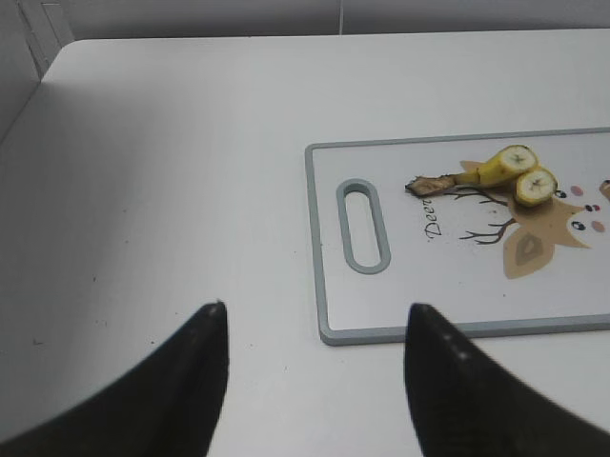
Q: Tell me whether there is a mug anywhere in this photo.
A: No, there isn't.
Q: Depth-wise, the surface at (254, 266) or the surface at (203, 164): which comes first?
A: the surface at (254, 266)
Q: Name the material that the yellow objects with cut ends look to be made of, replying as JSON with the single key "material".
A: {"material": "banana (fruit)"}
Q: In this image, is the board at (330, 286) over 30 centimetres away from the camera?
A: yes
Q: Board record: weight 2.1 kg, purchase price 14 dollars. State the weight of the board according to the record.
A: The board's recorded weight is 2.1 kg.
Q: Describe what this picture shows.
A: A white board with a grey rim, an oval slot and a printed design lies on a pale surface with yellow, banana-like pieces on it, while two blurred dark gripper fingers show at the bottom.
